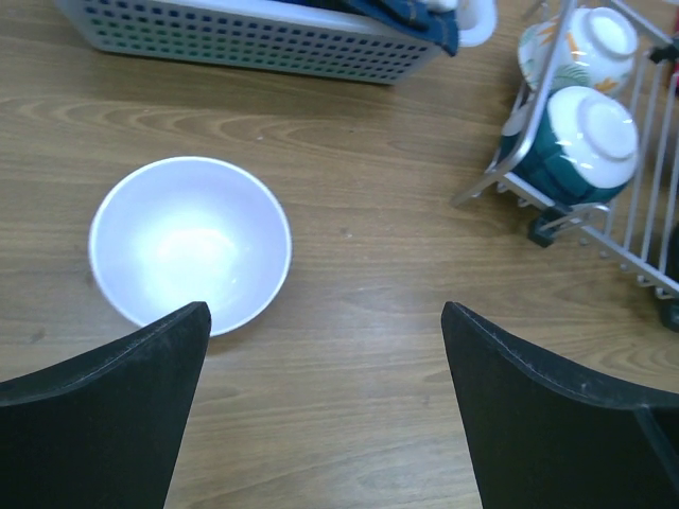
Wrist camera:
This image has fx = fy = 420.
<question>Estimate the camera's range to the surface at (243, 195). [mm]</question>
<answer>Approximately 282 mm.</answer>
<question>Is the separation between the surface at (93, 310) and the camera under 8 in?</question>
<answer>Nope.</answer>
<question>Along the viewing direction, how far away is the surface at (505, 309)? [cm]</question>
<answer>Approximately 37.9 cm.</answer>
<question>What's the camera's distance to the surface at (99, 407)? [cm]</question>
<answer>Approximately 8.3 cm.</answer>
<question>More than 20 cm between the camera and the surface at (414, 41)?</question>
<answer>Yep.</answer>
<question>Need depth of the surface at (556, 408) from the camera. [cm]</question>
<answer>Approximately 7.1 cm.</answer>
